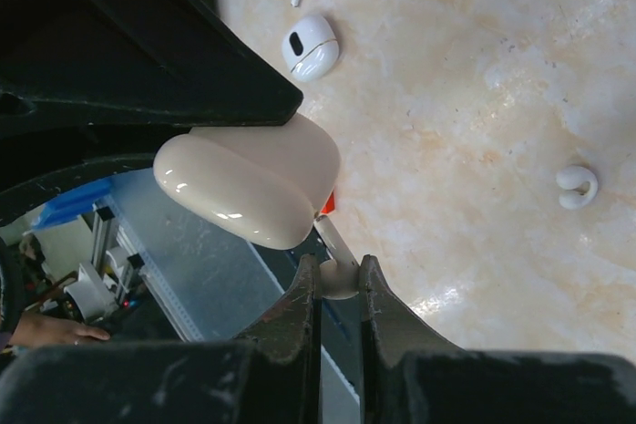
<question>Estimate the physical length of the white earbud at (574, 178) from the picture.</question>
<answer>1.1 inches</answer>
